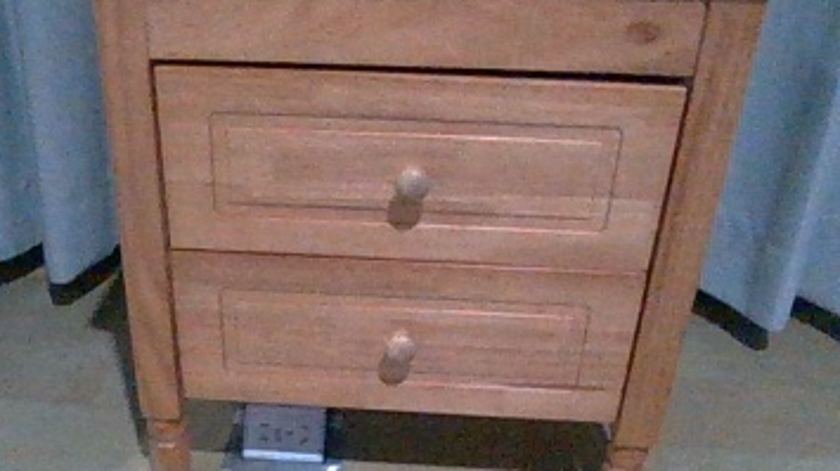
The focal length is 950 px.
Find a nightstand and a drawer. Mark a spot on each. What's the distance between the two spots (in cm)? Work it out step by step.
Nightstand: pixel (422, 121), depth ≈ 65.3 cm
Drawer: pixel (289, 162), depth ≈ 67.4 cm
Difference in the image plane ≈ 9.6 cm
Depth difference = 67.4 - 65.3 = 2.1 cm
Total distance = √(difference in the image plane² + depth difference²) = √(9.6² + 2.1²) = 9.8 cm
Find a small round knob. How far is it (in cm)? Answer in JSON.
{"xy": [410, 185], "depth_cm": 66.8}
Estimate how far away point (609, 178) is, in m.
0.666
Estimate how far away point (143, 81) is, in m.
0.643
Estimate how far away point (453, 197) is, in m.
0.681
